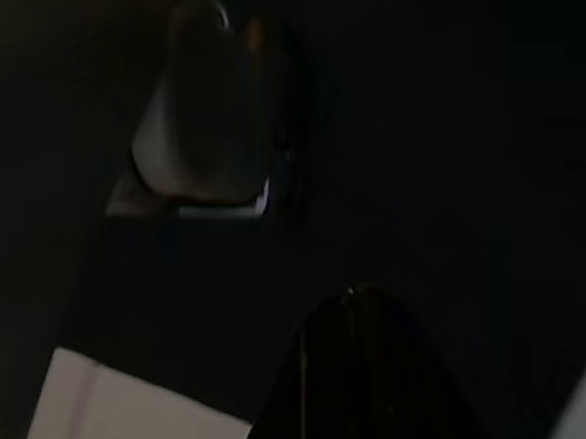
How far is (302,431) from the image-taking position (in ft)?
0.249

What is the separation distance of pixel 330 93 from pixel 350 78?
22mm

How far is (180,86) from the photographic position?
0.239 m

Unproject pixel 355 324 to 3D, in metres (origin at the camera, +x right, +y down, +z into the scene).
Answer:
(0.008, 0.013, 0.088)

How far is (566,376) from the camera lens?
68.4cm

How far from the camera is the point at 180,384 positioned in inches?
27.14

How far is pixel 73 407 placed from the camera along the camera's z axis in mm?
714

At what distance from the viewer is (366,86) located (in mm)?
592

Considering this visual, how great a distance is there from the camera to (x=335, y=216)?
2.052 ft

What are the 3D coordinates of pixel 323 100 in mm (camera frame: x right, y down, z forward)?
(26, -102, 596)

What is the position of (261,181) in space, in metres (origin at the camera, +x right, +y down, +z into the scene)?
(-0.015, -0.018, 0.338)

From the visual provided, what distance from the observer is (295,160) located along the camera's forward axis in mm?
612

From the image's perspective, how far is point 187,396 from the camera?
2.278 ft
